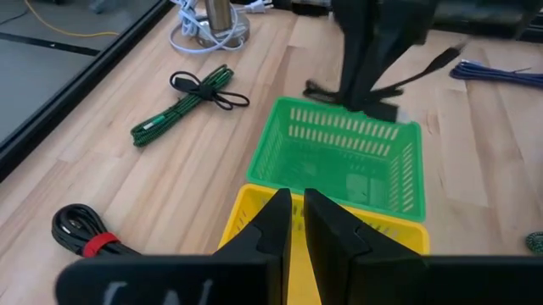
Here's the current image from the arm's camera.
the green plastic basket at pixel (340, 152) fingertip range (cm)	22.5
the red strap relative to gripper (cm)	15.9 to the left / 9.6 down / 10.5 forward
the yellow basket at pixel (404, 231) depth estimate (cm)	21.9
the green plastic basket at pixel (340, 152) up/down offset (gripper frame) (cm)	5.3 down
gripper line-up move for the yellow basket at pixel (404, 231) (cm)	9.4 to the right / 7.7 down
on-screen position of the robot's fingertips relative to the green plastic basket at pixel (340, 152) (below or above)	below
